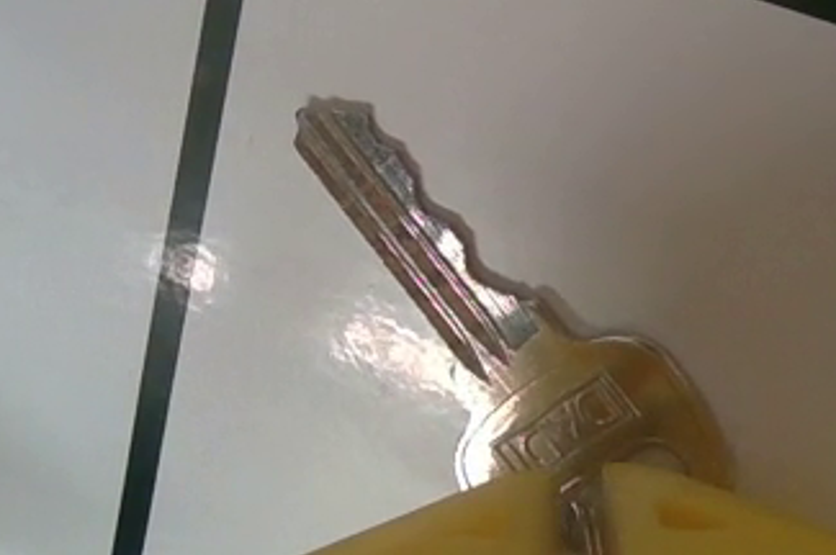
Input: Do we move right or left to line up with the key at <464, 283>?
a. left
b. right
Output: a.
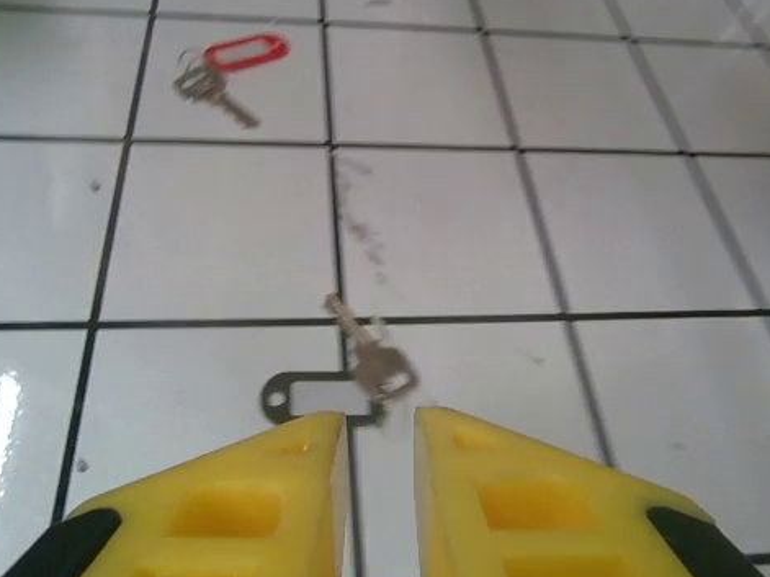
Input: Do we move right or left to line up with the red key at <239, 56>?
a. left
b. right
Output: a.
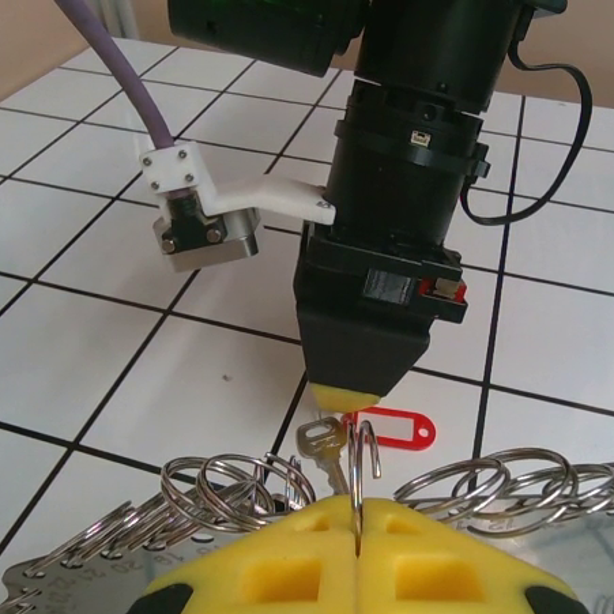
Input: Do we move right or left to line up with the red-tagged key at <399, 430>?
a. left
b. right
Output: b.
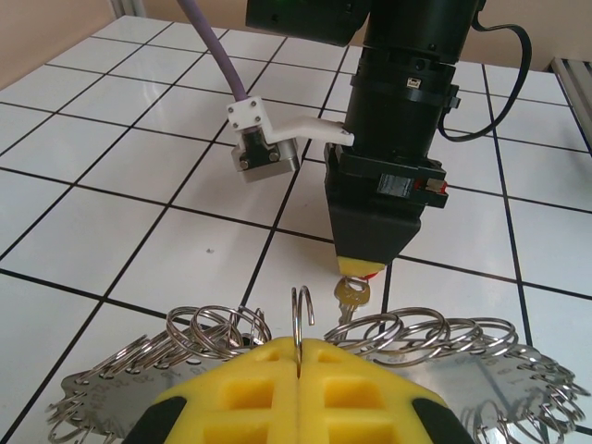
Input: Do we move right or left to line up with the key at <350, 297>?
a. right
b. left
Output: a.
